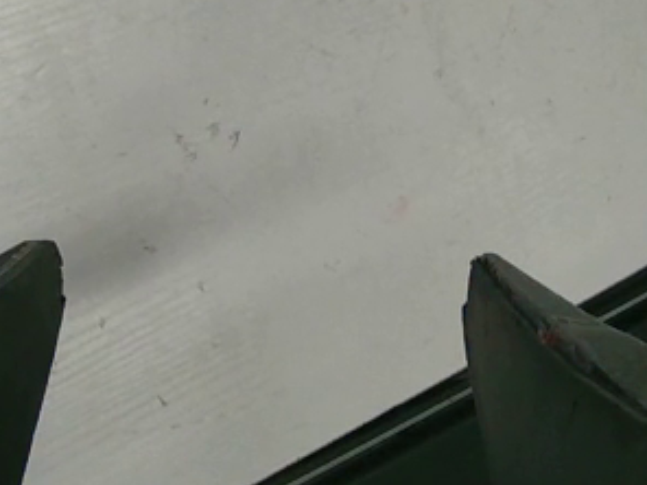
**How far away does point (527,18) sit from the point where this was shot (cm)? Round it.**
33 cm

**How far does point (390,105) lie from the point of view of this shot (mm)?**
309 mm

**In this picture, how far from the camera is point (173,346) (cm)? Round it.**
29 cm

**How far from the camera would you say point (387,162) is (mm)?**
311 mm

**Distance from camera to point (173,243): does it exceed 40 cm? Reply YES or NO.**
NO

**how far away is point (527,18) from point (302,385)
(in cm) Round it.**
16 cm

